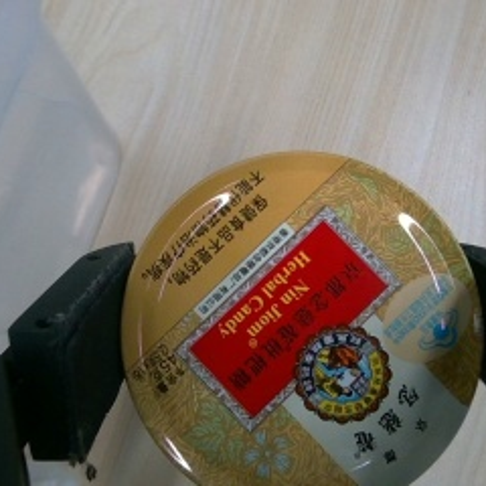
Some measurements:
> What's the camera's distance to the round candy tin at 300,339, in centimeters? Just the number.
7.8
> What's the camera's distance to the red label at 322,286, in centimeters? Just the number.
7.9
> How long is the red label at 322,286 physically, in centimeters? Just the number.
3.3
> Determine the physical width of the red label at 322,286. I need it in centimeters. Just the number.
1.3
